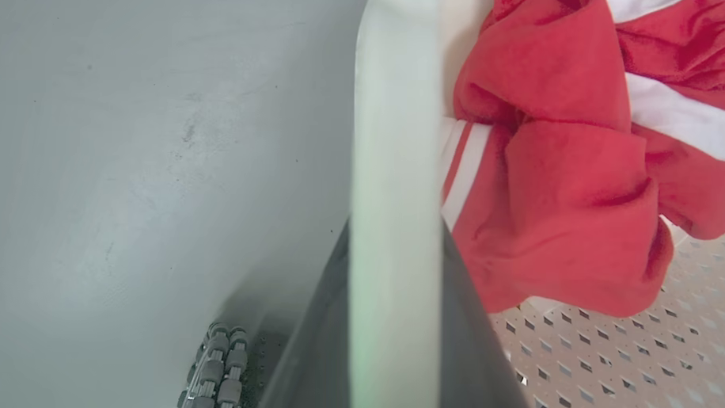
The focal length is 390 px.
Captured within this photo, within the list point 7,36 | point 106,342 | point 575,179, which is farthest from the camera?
point 106,342

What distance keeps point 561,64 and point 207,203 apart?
43.0cm

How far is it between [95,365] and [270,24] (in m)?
0.451

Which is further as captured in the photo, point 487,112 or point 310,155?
point 310,155

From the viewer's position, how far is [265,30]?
435mm

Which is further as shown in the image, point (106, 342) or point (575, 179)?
point (106, 342)

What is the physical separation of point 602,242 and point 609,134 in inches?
1.69

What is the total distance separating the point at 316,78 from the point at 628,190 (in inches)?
14.76

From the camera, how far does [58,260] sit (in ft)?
1.532

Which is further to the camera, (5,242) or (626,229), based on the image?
(5,242)

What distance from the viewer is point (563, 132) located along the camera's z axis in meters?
0.144

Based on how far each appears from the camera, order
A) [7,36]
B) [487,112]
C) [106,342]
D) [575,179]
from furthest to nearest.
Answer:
[106,342] > [7,36] > [487,112] > [575,179]

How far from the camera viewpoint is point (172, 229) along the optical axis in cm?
48.4

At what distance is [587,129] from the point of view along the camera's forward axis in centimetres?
14.2

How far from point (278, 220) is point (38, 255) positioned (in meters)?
0.261

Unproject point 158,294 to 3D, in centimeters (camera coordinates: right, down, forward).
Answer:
(-24.6, 10.9, 50.3)

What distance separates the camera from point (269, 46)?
441 millimetres

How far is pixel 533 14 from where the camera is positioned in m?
0.164

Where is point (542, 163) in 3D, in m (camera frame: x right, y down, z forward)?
(0.071, -0.016, 0.146)

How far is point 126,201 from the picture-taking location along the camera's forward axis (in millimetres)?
463

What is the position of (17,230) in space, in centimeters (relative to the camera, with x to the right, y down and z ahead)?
(-37.4, 2.9, 44.9)

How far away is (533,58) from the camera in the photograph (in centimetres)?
15.3

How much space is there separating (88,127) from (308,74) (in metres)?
0.242
